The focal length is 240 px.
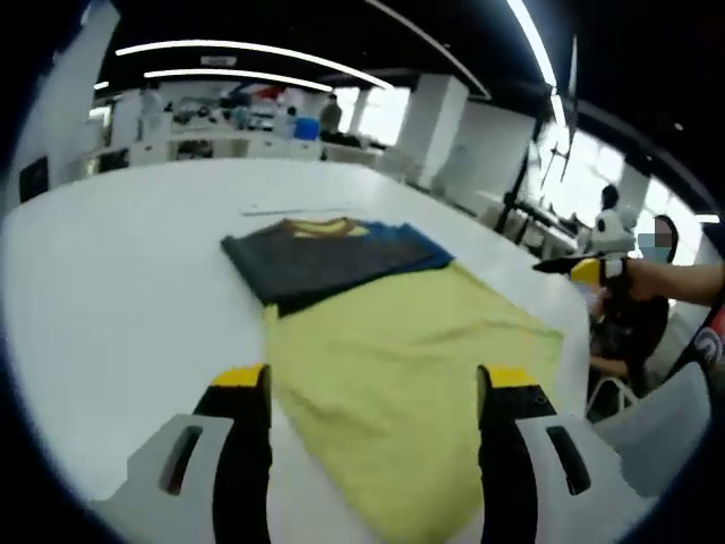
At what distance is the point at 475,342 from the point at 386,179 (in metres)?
0.91

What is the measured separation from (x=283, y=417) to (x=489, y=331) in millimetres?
248

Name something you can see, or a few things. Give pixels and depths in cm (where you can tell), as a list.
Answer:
- yellow template (408, 381): 18.0 cm
- garment (323, 258): 30.1 cm
- white table (112, 285)

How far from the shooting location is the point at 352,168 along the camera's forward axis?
1066 mm

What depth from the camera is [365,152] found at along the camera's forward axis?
2.57 meters

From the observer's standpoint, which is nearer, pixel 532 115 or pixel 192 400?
pixel 192 400

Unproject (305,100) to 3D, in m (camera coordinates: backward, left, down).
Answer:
(-5.139, 1.782, -4.418)

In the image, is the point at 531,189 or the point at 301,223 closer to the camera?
the point at 301,223

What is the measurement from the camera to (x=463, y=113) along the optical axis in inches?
160.54

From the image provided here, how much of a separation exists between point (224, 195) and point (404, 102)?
17.406 feet

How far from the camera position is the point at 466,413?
162mm

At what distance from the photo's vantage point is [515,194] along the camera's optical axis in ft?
2.82

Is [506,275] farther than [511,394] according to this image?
Yes

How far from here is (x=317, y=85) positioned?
496.1 centimetres

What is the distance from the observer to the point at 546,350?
0.26 m

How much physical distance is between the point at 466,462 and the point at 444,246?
40.8 centimetres

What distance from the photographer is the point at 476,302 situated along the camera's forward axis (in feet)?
1.04

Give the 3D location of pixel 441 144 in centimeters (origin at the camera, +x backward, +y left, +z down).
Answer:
(-385.4, -125.5, -220.6)
